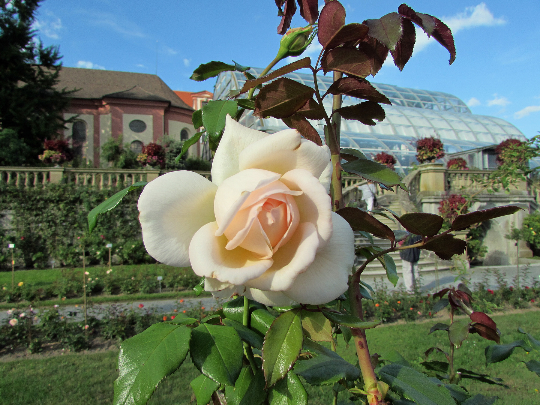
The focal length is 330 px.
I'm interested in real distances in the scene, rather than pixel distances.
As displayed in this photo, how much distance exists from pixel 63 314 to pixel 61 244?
218 inches

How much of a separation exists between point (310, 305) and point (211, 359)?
6.9 inches

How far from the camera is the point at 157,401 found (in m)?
2.77

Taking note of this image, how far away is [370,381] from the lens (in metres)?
0.56

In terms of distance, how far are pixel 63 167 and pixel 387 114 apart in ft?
51.9

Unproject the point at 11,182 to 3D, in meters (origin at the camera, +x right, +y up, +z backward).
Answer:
(-7.64, 0.58, -9.82)

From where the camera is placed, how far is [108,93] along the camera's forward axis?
19.1m

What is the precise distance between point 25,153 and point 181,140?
293 inches

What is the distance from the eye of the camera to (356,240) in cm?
805

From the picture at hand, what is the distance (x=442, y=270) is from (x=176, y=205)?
9.61m

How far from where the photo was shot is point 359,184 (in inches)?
457

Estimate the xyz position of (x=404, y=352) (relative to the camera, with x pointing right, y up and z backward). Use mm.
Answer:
(1512, -1685, -3742)

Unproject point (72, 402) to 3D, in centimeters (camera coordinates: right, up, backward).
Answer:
(-167, -169, -281)

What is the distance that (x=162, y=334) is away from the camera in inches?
18.2

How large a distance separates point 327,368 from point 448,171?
1135cm

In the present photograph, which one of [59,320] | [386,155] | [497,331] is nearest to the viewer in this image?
[497,331]

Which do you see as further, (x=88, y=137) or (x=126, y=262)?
(x=88, y=137)

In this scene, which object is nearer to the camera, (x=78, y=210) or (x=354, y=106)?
(x=354, y=106)

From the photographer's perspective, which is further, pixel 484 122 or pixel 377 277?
pixel 484 122

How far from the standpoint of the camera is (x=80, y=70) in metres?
21.2

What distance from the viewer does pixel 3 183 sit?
31.6 feet

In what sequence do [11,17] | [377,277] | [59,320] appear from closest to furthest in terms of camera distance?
[59,320], [377,277], [11,17]

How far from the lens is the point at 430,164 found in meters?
10.1
